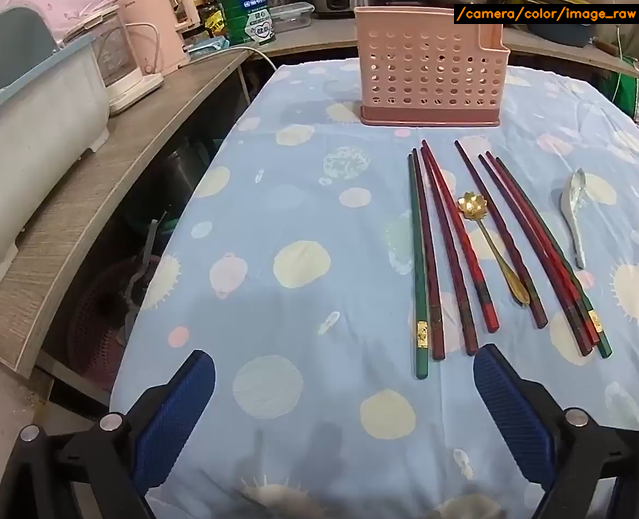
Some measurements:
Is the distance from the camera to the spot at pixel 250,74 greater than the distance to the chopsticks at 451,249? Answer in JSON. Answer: {"answer": true}
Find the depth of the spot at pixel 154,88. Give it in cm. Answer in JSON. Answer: {"answer_cm": 56}
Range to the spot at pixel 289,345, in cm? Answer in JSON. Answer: {"answer_cm": 23}
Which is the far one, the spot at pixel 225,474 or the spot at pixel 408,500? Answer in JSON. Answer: {"answer": "spot at pixel 225,474"}
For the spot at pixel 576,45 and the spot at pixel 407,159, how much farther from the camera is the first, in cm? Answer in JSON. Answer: {"answer_cm": 24}
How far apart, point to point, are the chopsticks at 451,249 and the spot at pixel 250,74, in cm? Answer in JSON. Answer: {"answer_cm": 76}
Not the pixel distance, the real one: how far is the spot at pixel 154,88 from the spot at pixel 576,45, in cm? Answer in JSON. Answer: {"answer_cm": 107}
